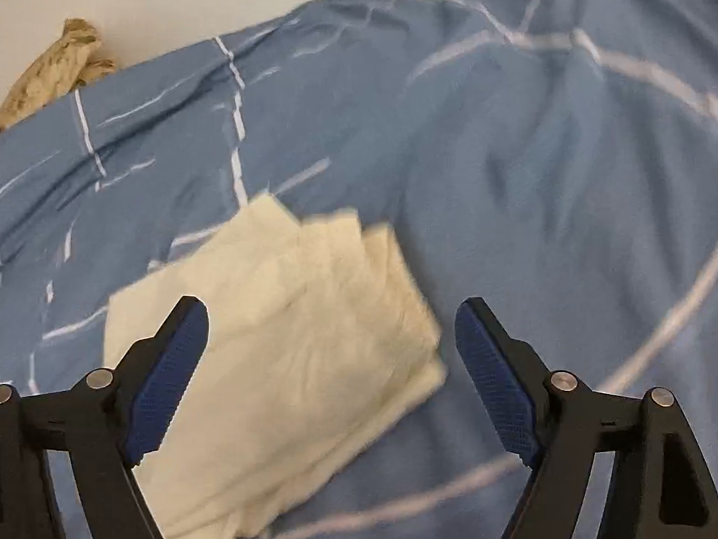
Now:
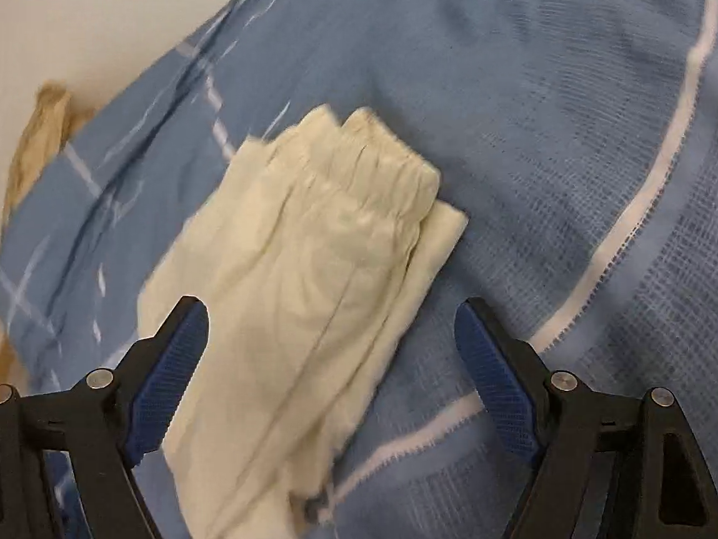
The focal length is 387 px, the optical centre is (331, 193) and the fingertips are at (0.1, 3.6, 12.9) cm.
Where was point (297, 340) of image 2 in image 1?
[280, 420]
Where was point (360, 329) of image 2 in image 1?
[335, 430]
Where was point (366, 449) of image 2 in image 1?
[309, 517]
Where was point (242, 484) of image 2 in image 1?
[201, 508]
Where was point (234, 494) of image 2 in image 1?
[191, 512]
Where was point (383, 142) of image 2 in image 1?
[398, 284]
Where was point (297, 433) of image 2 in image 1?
[257, 489]
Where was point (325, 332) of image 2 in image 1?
[303, 422]
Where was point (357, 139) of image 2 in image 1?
[381, 275]
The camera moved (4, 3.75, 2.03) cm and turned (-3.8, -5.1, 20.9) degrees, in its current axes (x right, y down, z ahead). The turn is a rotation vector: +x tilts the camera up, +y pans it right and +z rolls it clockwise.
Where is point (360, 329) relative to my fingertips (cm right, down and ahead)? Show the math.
Match in image 1: (335, 430)
Lens distortion: too large to triangulate
Estimated depth ≈ 12.9 cm
Right of the camera ≈ 1.0 cm
Down from the camera ≈ 4.7 cm
From the fingertips = (right, down, depth) - fingertips = (1.0, 4.7, 12.9) - (0.1, 3.6, 12.9) = (0.9, 1.1, 0.0) cm
Between the fingers? maybe
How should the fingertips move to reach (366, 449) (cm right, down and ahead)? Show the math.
Match in image 1: (309, 517)
Lens distortion: too large to triangulate
Estimated depth ≈ 11.5 cm
Right of the camera ≈ 1.2 cm
Down from the camera ≈ 9.1 cm
From the fingertips = (right, down, depth) - fingertips = (1.2, 9.1, 11.5) - (0.1, 3.6, 12.9) = (1.1, 5.5, -1.4) cm
Between the fingers? no
